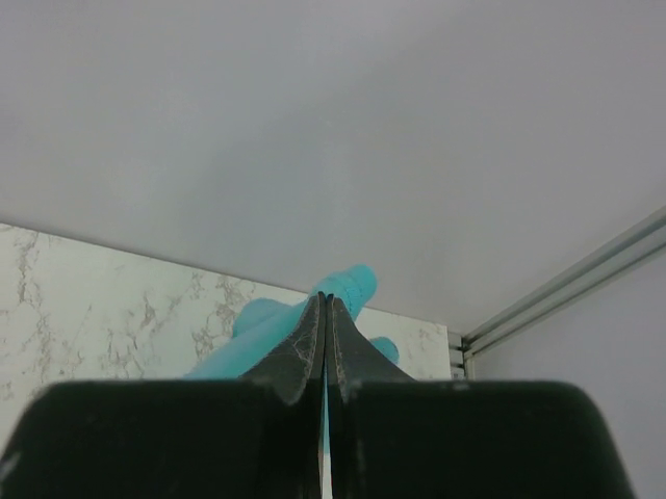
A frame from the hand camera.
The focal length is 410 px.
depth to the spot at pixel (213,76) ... 34 cm.
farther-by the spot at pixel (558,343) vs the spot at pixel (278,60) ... 20 cm.
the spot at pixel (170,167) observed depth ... 43 cm.
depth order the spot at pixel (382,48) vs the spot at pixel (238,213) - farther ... The spot at pixel (238,213).
